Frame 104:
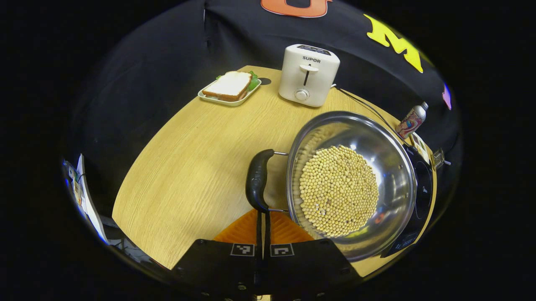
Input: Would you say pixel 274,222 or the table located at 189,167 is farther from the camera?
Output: the table located at 189,167
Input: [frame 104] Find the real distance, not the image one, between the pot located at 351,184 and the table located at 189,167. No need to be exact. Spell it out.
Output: twenty-eight centimetres
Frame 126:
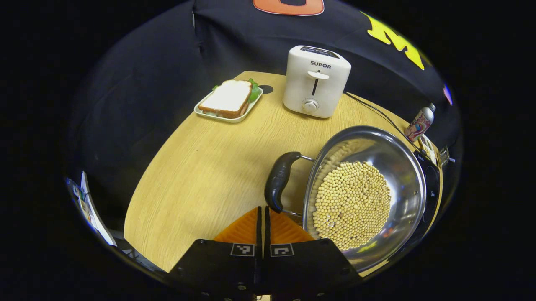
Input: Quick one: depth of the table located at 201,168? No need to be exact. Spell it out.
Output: twenty centimetres
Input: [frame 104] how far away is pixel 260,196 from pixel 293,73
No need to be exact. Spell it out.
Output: twenty-six centimetres
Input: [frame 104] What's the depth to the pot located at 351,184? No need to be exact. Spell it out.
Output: twenty centimetres
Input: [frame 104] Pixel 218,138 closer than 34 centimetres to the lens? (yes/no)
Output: yes
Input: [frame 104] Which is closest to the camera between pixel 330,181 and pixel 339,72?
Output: pixel 330,181
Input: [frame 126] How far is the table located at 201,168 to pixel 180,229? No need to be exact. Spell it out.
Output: twelve centimetres
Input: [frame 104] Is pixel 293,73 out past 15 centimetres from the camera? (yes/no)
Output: yes
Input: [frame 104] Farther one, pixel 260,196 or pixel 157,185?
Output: pixel 157,185
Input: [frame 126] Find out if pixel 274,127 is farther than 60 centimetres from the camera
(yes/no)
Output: no
